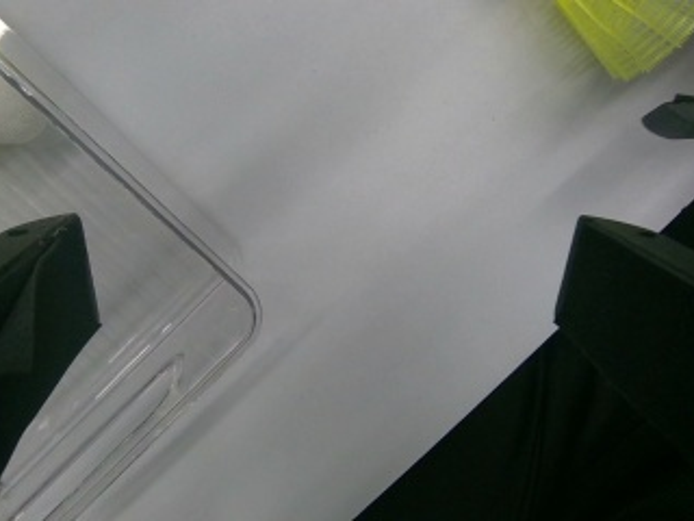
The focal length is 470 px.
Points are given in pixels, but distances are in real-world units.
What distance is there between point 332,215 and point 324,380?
0.072m

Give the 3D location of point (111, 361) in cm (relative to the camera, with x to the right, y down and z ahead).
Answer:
(-9.3, 4.0, 17.8)

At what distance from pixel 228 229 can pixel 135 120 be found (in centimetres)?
5.2

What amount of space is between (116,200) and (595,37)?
0.610ft

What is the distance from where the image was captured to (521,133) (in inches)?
8.14

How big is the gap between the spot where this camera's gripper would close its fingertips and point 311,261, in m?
0.086

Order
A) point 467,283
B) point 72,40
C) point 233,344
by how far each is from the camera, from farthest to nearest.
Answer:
1. point 467,283
2. point 233,344
3. point 72,40

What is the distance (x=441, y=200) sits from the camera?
0.203 m

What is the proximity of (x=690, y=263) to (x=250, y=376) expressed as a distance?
0.161m

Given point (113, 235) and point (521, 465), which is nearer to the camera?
point (113, 235)

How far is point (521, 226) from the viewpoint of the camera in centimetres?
21.6

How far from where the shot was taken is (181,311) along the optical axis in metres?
0.182

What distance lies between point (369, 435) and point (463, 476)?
11.1cm

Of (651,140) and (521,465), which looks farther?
(521,465)

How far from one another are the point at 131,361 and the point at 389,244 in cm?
11.5

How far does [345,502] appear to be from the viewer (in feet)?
0.726

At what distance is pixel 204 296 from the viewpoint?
183 millimetres

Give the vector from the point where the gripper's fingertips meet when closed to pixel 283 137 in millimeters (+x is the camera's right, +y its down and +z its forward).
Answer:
(-20, -42, 72)

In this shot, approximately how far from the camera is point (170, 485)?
196 millimetres

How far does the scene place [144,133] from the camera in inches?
6.49

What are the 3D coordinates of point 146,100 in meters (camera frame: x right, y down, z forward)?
(-0.072, -0.057, 0.163)

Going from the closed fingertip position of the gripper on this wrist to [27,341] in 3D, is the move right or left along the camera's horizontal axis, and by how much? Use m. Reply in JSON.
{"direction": "left", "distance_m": 0.042}

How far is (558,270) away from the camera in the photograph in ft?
0.742

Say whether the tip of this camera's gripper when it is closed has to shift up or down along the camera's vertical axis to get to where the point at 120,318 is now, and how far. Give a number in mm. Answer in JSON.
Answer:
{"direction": "down", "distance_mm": 27}

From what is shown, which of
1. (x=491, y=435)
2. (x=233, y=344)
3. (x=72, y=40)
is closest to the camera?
(x=72, y=40)

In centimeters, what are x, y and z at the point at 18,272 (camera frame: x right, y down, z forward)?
(-4.7, 0.2, 6.3)

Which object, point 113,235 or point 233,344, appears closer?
point 113,235
